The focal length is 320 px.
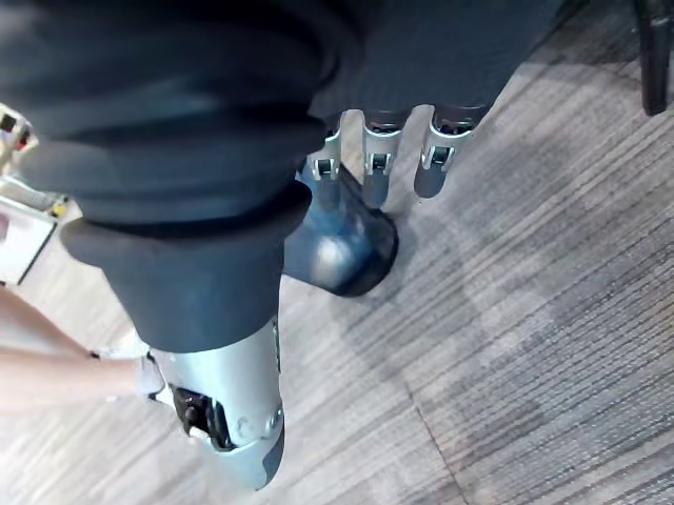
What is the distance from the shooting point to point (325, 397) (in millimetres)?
488

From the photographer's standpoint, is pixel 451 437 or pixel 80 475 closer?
pixel 451 437

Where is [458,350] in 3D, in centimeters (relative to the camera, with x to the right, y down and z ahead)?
(15.8, 10.8, 39.6)

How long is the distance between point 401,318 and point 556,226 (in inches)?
8.76

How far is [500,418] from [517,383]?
0.138 feet

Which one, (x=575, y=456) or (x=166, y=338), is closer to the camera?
(x=166, y=338)

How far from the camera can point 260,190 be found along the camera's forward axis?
0.055 meters

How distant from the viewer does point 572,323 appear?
1.106 ft

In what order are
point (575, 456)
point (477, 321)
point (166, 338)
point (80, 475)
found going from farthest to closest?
point (80, 475) → point (477, 321) → point (575, 456) → point (166, 338)

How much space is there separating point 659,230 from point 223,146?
1.450 ft

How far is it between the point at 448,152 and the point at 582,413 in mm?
327

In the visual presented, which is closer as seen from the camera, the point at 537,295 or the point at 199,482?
the point at 537,295

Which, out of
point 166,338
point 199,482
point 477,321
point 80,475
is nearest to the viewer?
point 166,338

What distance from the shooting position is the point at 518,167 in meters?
0.435

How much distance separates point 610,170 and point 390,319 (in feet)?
1.050

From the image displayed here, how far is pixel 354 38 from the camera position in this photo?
0.183ft

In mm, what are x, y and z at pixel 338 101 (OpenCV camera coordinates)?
(2, -38, 74)

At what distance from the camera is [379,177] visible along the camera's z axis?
0.540ft

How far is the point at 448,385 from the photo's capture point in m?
0.389

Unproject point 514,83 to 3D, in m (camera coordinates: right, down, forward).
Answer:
(0.282, -0.280, 0.491)

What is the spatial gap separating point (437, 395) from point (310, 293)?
0.289m

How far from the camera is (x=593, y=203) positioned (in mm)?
364

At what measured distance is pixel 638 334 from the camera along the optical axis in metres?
0.302
